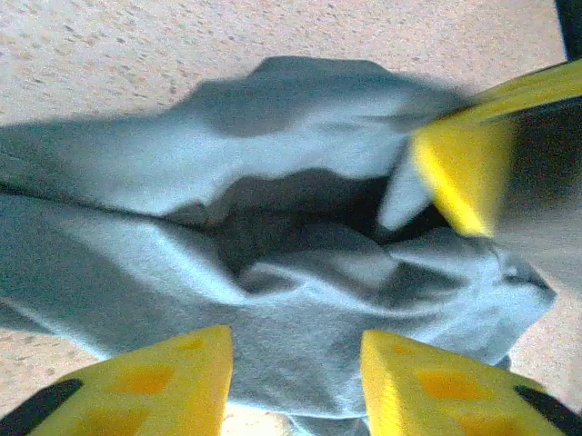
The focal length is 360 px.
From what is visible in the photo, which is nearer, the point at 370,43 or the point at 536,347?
the point at 370,43

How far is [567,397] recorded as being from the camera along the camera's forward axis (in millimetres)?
420

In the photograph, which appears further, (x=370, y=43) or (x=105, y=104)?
(x=370, y=43)

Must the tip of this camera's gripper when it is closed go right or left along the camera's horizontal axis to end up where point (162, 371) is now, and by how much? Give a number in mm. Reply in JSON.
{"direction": "left", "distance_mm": 28}

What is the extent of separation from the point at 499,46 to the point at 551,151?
47.8 cm

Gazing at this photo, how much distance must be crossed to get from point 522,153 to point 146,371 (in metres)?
0.100

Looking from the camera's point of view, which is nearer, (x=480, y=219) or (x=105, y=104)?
(x=480, y=219)

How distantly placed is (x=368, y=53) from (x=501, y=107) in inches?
9.93

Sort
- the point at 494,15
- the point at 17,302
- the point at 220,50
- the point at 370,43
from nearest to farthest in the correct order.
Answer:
the point at 17,302 → the point at 220,50 → the point at 370,43 → the point at 494,15

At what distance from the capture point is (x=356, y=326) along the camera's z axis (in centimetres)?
17.5

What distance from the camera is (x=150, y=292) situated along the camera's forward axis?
6.51 inches

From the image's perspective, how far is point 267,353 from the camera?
0.177m

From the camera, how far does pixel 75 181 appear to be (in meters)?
0.147

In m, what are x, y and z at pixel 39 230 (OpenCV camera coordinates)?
(-0.106, 0.005, 0.147)

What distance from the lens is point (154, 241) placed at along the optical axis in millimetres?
157

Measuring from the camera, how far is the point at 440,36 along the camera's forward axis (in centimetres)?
38.6

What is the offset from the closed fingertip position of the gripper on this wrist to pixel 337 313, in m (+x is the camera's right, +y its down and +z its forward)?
(0.021, 0.012, 0.078)

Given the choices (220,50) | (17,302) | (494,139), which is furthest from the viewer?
(220,50)

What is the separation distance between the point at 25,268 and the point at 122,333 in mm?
49

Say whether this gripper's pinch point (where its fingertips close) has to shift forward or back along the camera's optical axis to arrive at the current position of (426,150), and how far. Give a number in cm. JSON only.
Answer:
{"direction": "forward", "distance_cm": 2.4}

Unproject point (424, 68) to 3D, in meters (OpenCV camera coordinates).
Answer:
(0.137, -0.153, 0.361)

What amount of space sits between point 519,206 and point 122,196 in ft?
0.478

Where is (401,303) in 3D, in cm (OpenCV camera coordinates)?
(5.3, 4.1, 16.8)

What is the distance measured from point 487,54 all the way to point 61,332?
0.514 m

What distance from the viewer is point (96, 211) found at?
153mm

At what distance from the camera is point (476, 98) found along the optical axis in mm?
115

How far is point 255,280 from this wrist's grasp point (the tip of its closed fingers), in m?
0.075
